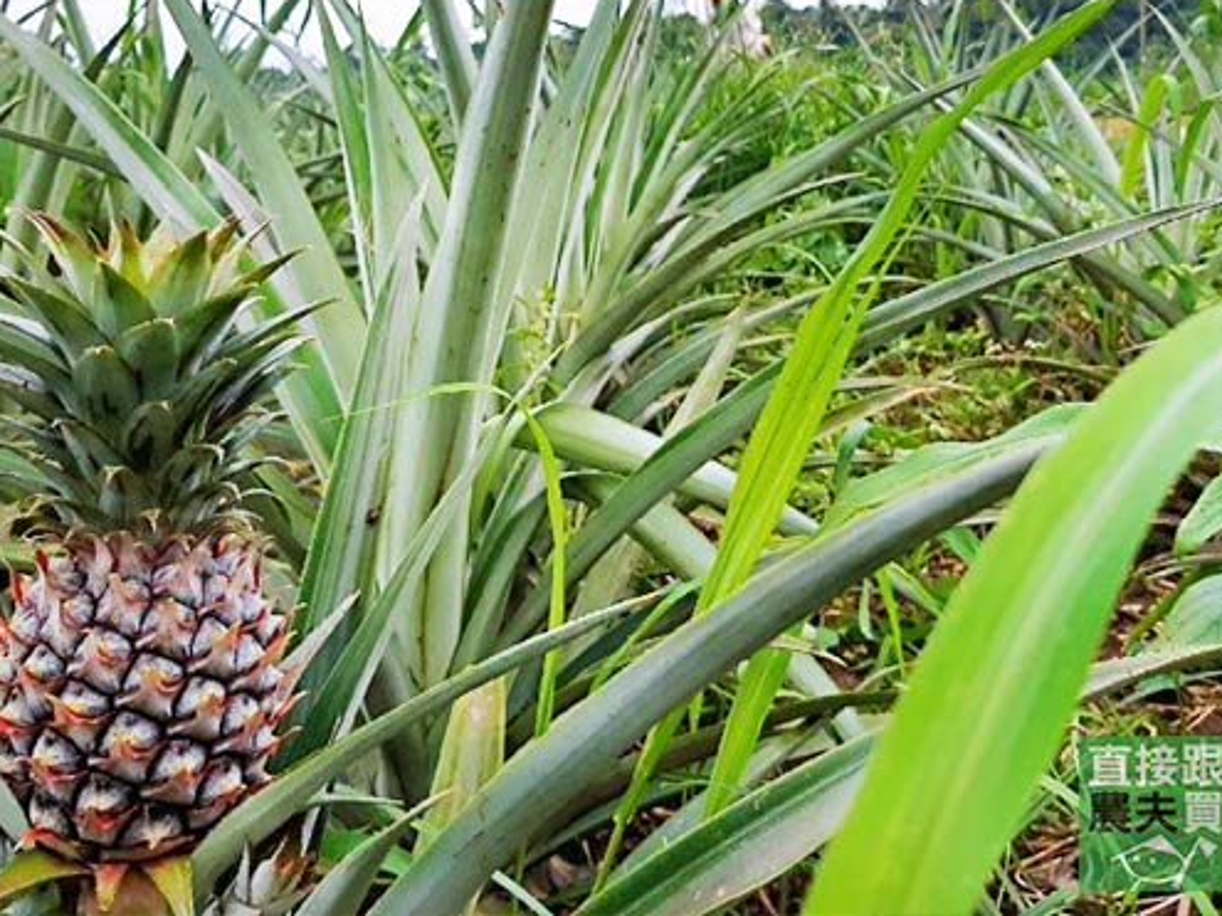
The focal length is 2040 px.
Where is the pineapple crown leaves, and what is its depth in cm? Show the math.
Location: (134, 376)
Opposite edges: (124, 223), (139, 529)
Size in pixels = √((139 − 124)² + (529 − 223)²) = 306 px
Real size ≈ 11.6 cm
Distance from the camera = focal length × real size / size in pixels = 2040 × 11.6 / 306 = 77.3 cm
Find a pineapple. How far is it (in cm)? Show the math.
Location: (137, 541)
Opposite edges: (132, 230), (137, 857)
Size in pixels = √((137 − 132)² + (857 − 230)²) = 627 px
Real size ≈ 23.9 cm
Distance from the camera = focal length × real size / size in pixels = 2040 × 23.9 / 627 = 77.8 cm
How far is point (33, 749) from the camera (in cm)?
78.1
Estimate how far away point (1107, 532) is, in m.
0.456
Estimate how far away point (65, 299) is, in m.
0.746
